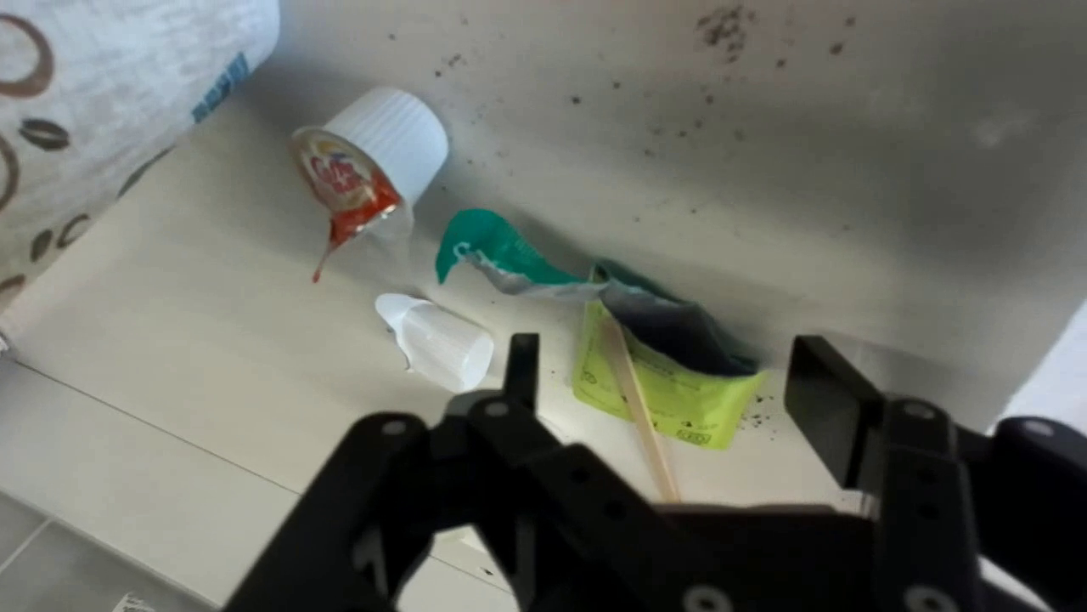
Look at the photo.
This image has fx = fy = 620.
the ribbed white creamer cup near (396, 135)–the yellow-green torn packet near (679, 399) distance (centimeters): 11.2
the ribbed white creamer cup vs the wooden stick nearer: ribbed white creamer cup
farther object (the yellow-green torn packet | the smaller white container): smaller white container
